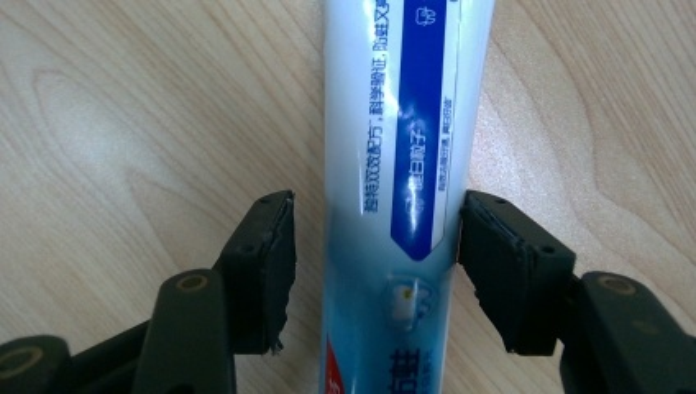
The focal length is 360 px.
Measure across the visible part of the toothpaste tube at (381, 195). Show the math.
Physical span ~ 3.3 cm
Edges: (326, 195), (462, 197)
Span in the image = sqrt((462 - 326)**2 + (197 - 195)**2) = 136 px
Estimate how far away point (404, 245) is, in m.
0.080
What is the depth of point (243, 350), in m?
0.072
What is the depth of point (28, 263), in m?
0.129
